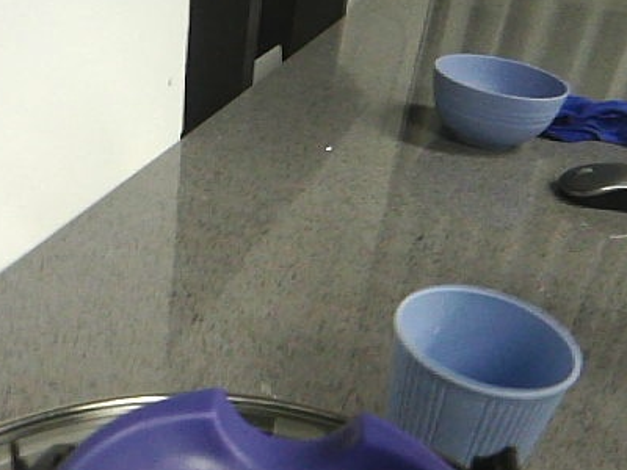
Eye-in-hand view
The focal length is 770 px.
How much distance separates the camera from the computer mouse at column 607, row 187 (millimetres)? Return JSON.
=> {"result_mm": 731}
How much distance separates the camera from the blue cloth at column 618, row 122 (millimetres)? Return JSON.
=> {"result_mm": 913}
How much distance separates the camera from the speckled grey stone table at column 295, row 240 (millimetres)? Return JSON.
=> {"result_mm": 611}
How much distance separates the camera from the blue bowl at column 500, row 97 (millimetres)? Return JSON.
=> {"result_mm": 776}
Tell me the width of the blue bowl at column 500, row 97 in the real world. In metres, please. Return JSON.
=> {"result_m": 0.131}
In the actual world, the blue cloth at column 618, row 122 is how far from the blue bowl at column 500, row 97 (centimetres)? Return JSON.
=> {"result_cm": 22.3}
